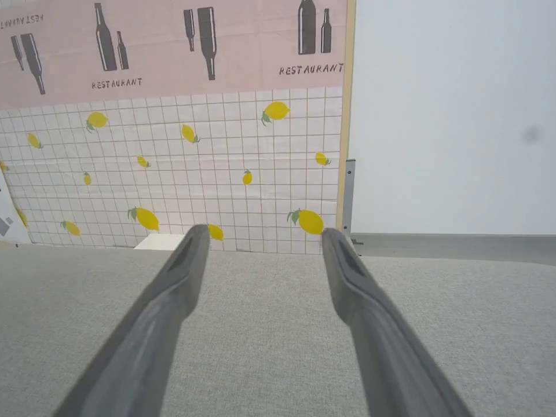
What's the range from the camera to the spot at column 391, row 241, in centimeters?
111

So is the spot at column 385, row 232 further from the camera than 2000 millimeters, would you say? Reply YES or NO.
NO

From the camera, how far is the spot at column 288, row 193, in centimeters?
91

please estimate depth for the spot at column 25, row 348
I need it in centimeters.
26

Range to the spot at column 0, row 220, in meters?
1.07

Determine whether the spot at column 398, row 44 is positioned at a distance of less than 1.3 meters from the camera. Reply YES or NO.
YES

